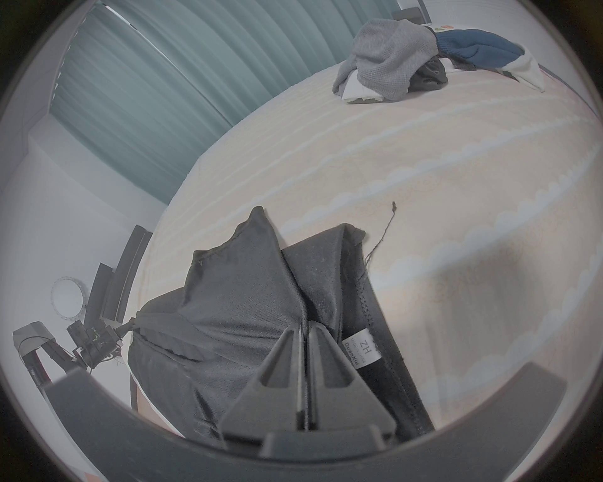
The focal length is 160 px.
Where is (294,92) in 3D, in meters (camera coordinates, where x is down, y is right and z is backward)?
(-0.706, -0.033, -0.604)

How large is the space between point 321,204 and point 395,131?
13.2 centimetres

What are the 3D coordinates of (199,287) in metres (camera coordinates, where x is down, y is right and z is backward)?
(0.064, -0.141, -0.200)

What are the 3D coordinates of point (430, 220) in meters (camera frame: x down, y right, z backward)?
(-0.015, 0.095, -0.099)

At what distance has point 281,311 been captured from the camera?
0.112 m

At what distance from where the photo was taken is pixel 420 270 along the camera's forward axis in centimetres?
9.1

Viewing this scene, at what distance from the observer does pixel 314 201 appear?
0.551ft

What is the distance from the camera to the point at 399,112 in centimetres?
16.8

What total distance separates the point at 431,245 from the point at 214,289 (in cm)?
21.7

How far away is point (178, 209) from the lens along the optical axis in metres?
0.581

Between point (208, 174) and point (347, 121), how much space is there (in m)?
0.542

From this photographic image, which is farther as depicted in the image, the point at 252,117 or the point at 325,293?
the point at 252,117

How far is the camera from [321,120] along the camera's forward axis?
26.3 cm

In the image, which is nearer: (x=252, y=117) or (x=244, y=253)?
(x=244, y=253)

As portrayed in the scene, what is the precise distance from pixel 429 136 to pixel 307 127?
22.1 cm

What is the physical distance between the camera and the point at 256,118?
0.659 metres

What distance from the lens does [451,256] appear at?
0.083 m

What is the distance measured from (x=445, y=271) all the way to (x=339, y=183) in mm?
124

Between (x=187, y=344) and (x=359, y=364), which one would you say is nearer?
(x=359, y=364)

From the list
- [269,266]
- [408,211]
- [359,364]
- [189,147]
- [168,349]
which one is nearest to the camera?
[359,364]

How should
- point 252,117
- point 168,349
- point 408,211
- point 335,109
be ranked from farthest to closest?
point 252,117 → point 335,109 → point 168,349 → point 408,211

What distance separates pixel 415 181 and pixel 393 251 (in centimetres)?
6.8

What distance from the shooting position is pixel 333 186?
16.4 centimetres
